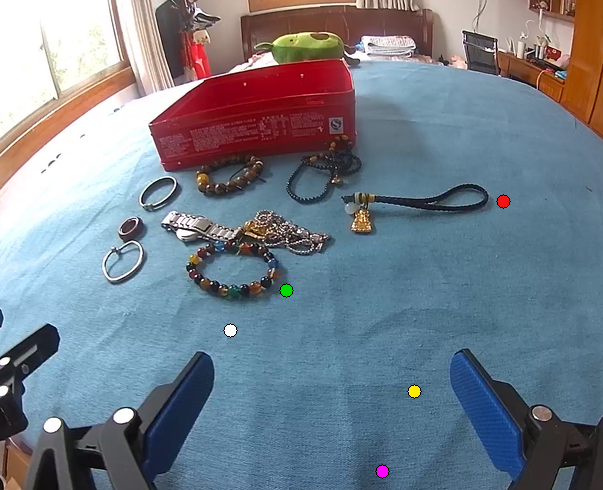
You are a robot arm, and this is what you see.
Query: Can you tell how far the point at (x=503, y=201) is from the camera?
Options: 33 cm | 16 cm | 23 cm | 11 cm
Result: 23 cm
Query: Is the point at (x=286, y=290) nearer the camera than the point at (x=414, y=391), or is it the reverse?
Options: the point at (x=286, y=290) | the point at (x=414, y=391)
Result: the point at (x=414, y=391)
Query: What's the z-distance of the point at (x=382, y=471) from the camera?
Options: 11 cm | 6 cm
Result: 11 cm
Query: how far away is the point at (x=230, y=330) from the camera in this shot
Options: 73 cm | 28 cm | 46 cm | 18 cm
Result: 18 cm
